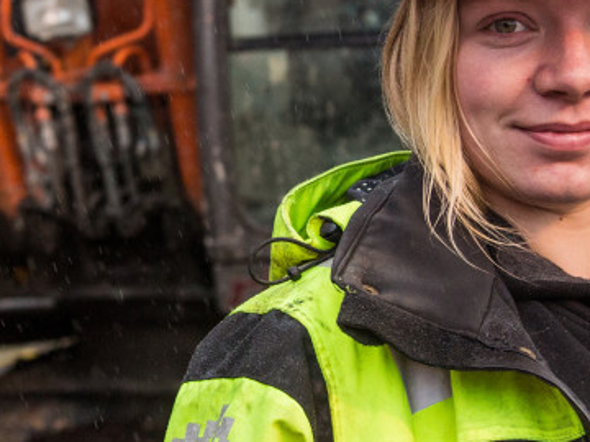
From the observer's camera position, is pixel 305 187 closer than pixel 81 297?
Yes

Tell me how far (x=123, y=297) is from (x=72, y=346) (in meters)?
0.69

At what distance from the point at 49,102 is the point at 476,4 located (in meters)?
2.74

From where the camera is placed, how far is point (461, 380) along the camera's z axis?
1407 millimetres

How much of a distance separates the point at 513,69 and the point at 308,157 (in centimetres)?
291

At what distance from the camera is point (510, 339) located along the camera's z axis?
1396mm

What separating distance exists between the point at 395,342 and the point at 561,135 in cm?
31

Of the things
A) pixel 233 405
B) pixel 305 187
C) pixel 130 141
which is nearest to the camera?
pixel 233 405

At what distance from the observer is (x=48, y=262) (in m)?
4.54

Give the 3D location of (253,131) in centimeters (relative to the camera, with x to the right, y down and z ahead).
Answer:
(-12, -26, 441)

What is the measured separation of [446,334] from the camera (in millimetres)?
1384

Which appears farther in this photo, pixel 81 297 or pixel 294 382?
pixel 81 297

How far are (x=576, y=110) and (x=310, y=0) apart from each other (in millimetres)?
2910

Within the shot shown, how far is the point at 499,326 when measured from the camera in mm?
1401

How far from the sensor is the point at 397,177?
156 centimetres

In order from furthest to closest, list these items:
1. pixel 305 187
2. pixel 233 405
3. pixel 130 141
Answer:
pixel 130 141, pixel 305 187, pixel 233 405

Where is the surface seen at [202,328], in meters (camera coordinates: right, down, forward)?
(-0.29, 0.34, 4.85)

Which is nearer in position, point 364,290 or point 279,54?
point 364,290

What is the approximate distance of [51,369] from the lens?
4882 millimetres

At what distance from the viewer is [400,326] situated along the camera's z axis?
137cm

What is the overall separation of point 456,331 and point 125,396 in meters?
3.40

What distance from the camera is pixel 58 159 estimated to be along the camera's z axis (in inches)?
166

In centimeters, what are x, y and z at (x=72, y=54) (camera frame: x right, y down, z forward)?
(-62, -47, 428)
